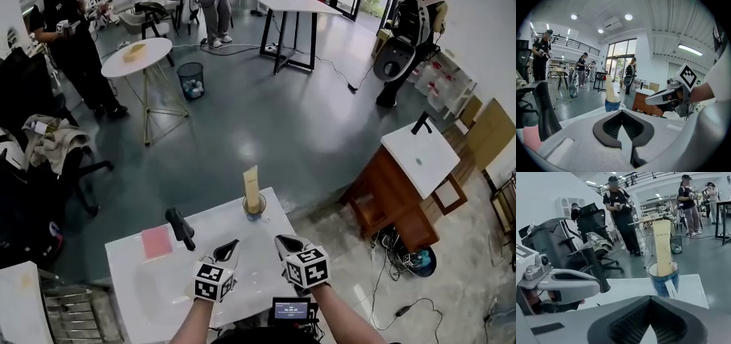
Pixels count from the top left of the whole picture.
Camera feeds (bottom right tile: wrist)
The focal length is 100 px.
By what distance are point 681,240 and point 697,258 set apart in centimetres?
40.8

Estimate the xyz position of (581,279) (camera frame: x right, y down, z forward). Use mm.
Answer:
(-87, 44, 204)

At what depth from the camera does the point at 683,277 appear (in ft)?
0.91

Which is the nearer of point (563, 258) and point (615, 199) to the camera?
point (563, 258)

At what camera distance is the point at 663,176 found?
402.1 centimetres

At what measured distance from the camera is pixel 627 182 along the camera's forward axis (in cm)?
504.1

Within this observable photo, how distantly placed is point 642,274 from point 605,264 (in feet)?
2.06

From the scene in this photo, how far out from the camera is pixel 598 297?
36.8 cm

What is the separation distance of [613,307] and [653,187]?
244.63 inches

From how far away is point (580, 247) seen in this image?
5.367 feet

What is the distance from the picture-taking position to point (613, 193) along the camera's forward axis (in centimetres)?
168.9

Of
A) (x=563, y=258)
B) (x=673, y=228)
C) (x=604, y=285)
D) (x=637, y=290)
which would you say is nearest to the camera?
(x=637, y=290)

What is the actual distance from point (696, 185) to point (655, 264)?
6.69 m

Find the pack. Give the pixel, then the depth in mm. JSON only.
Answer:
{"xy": [662, 247], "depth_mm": 230}

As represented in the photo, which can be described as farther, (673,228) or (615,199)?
(673,228)

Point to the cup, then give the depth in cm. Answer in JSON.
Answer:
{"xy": [662, 278], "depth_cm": 19.8}

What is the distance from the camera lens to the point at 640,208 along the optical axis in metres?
5.12

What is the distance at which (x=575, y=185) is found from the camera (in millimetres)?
2886

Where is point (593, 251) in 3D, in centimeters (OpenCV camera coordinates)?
(-10.6, -2.1, 35.7)
